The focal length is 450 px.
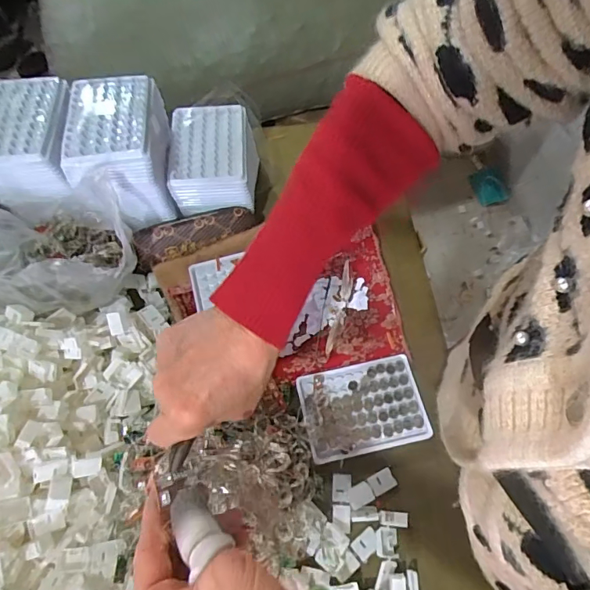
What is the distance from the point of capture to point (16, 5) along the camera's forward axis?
1.303 metres

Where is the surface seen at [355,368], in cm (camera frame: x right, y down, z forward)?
(6.9, 8.3, 51.0)

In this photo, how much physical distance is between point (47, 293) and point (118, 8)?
2.929 feet

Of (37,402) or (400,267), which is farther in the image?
(400,267)

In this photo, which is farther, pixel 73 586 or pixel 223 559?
pixel 73 586

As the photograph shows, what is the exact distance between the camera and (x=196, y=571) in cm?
22.5

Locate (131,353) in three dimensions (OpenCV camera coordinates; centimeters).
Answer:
(-17.8, 6.3, 48.7)

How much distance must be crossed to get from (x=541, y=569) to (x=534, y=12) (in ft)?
1.066

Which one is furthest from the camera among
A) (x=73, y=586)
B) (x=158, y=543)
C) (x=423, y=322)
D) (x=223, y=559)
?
(x=423, y=322)

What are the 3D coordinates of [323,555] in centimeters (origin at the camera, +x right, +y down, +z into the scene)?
(2.6, 23.9, 41.2)

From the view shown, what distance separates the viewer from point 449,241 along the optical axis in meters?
1.481

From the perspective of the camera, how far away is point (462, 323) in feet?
4.207

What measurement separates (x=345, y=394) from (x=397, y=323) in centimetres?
10.9

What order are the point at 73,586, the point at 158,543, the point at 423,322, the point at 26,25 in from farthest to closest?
1. the point at 26,25
2. the point at 423,322
3. the point at 73,586
4. the point at 158,543

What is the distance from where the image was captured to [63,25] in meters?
1.033

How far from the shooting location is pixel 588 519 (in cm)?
20.3

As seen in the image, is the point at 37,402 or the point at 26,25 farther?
the point at 26,25

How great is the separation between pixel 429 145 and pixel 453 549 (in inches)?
15.00

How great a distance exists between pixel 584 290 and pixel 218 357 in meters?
0.202

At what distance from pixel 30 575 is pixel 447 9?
513mm

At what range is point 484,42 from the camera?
0.785 ft

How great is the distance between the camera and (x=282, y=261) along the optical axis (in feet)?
0.968

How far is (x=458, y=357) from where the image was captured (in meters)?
0.466
